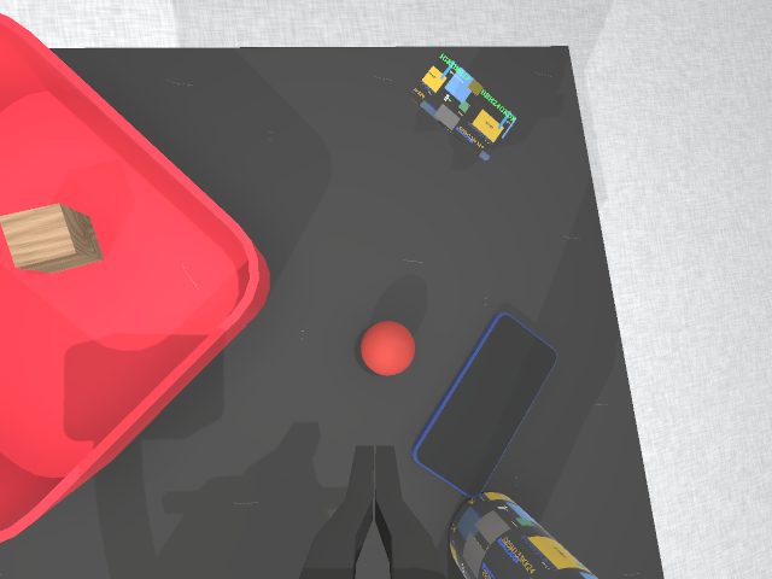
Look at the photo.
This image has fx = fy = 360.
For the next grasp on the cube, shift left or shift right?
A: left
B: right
A
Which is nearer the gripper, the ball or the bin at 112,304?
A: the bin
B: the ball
B
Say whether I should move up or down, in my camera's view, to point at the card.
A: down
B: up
B
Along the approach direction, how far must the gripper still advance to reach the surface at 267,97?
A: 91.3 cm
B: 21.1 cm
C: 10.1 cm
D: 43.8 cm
B
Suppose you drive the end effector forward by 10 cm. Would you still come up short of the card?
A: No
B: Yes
B
